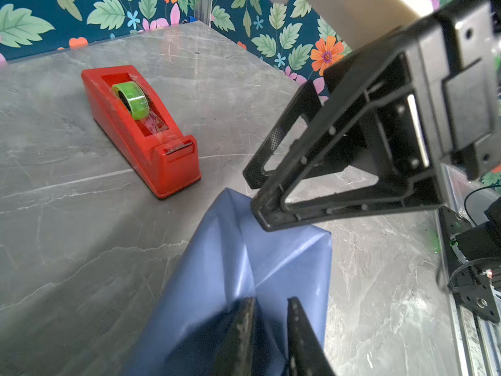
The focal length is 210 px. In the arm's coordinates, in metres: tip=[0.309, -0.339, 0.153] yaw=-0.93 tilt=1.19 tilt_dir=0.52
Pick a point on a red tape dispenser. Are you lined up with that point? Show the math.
Red tape dispenser: at (139, 130)
Where the gripper would land if it went straight down: (267, 313)
Error right in the image ≈ -0.128 m
Error up in the image ≈ 0.176 m
Image right, in the arm's axes = (cos(yaw), sin(yaw)) = (cos(-0.93), sin(-0.93)) = (0.598, -0.802)
Image up, in the arm's axes = (-sin(yaw), cos(yaw)) = (0.802, 0.598)
Move = error right · image right + error up · image up = -0.128 · (0.598, -0.802) + 0.176 · (0.802, 0.598) = (0.065, 0.208) m
New position = tip + move = (0.309, -0.339) + (0.065, 0.208) = (0.374, -0.131) m
Length of the move = √(0.065² + 0.208²) = 0.218 m
Lined up (within 0.02 m)? 0.218 ≥ 0.02, so no
